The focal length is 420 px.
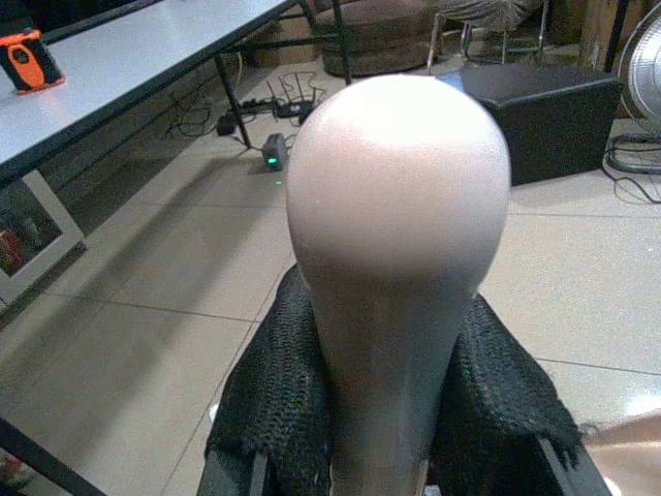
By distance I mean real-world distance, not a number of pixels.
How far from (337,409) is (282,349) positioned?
15 millimetres

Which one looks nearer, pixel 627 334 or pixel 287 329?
pixel 287 329

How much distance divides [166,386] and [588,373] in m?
0.897

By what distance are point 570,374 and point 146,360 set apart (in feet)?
3.131

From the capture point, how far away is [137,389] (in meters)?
0.970

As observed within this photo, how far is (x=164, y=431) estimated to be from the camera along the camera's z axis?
88.2 cm

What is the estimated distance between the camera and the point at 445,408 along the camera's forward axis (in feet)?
0.219

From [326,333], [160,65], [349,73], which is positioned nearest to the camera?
[326,333]

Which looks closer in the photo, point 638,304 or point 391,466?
point 391,466

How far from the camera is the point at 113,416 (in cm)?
92.8

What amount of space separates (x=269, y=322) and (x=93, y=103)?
2.151 feet

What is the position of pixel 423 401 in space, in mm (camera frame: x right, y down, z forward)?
(14, 23, 63)

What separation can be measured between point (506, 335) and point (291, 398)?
0.048 m

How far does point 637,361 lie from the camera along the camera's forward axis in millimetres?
824

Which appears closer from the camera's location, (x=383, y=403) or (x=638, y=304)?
(x=383, y=403)

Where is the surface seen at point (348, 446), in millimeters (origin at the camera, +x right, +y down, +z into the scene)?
(3, 35, 74)

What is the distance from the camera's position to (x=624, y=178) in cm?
123.7

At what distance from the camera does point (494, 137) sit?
6.2cm

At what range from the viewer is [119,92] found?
0.619 m

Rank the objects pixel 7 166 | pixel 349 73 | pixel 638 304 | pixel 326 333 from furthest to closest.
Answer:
1. pixel 349 73
2. pixel 638 304
3. pixel 7 166
4. pixel 326 333

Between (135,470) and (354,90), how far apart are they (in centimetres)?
98.5

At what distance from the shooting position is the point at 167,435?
0.874 m

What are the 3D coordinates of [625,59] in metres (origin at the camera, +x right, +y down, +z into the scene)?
(0.829, -0.539, 1.189)
